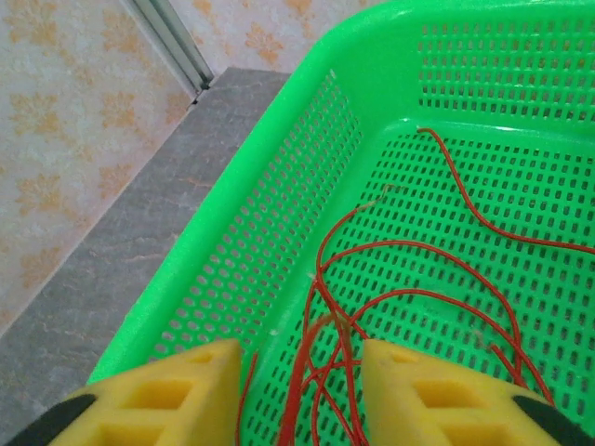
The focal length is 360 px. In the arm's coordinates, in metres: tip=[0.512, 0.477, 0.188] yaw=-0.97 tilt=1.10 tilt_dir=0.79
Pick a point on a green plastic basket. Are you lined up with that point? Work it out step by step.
Green plastic basket: at (498, 76)
Spot straight below the gripper: (393, 421)
Error right in the image: about 0.115 m
Error up in the image: about 0.216 m
Image right, in the arm's axes = (cos(yaw), sin(yaw)) = (cos(-0.97), sin(-0.97)) = (0.565, -0.825)
Image up, in the arm's axes = (-sin(yaw), cos(yaw)) = (0.825, 0.565)
Move = error right * image right + error up * image up = 0.115 * (0.565, -0.825) + 0.216 * (0.825, 0.565) = (0.243, 0.027) m
Goal = tip + move = (0.512, 0.477) + (0.243, 0.027) = (0.755, 0.504) m
Distance to move = sqrt(0.243^2 + 0.027^2) = 0.244 m
Lined up (within 0.02 m)? 0.244 >= 0.02, so no
